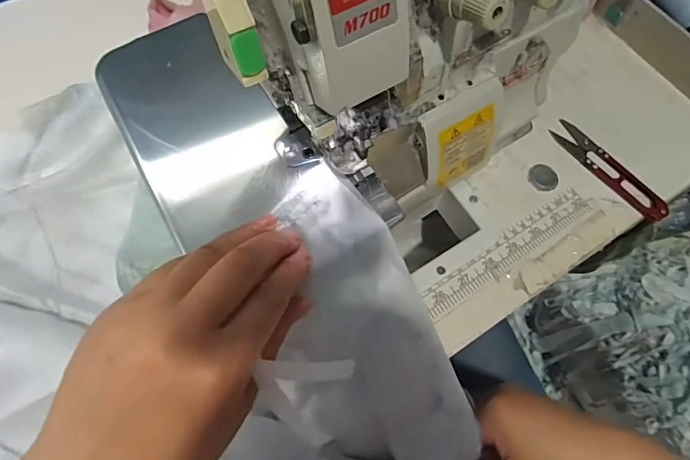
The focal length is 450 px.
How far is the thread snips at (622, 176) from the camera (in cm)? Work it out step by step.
Edges: (559, 121), (668, 215)
Actual size ≈ 13.0 cm
Apparent size = √((668 - 559)² + (215 - 121)²) = 144 px
Distance = focal length · actual size / apparent size = 450 · 13.0 / 144 = 40.6 cm
